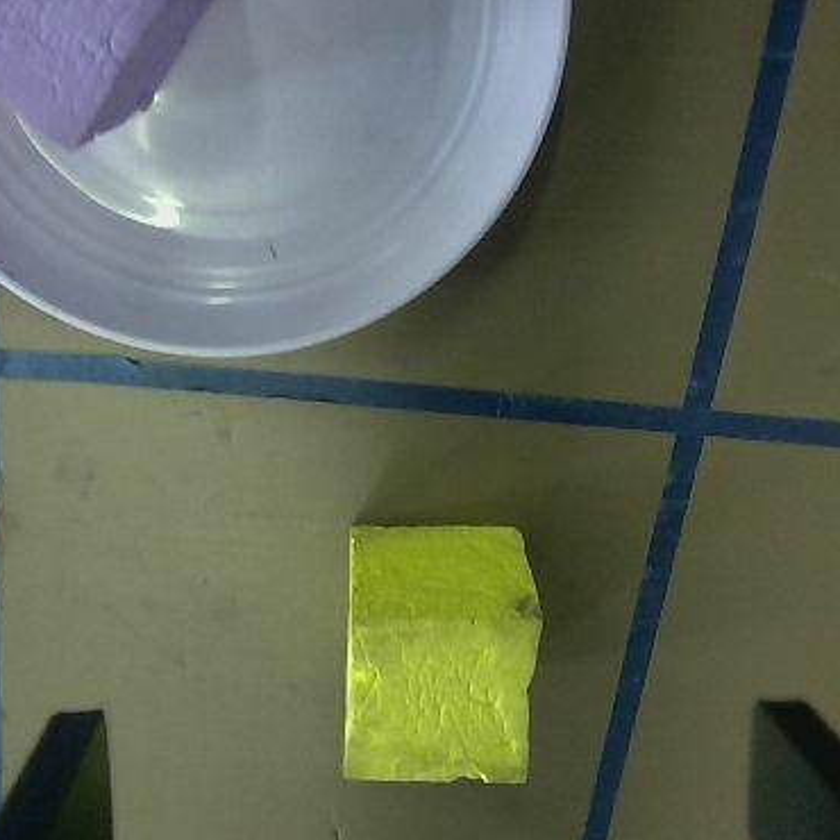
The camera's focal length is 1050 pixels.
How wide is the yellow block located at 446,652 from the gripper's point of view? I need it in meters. 0.059 meters
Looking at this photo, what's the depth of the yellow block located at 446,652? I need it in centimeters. 32.0 centimeters
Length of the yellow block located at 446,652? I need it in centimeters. 8.2 centimeters
